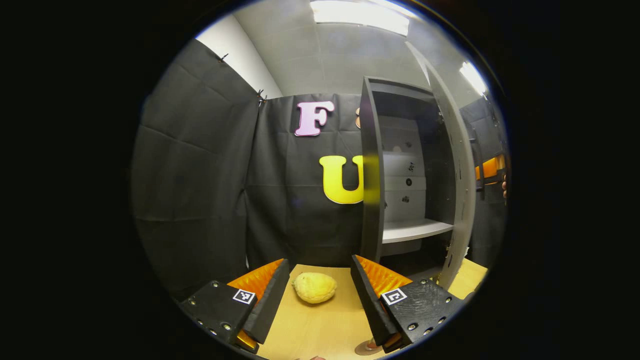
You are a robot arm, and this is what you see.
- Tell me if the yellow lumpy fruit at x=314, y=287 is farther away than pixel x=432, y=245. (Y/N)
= N
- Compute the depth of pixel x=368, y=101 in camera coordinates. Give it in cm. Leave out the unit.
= 56.1
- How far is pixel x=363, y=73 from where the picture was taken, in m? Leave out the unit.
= 2.119
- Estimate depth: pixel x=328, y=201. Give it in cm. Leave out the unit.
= 96.5
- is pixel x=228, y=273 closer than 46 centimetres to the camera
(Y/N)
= N
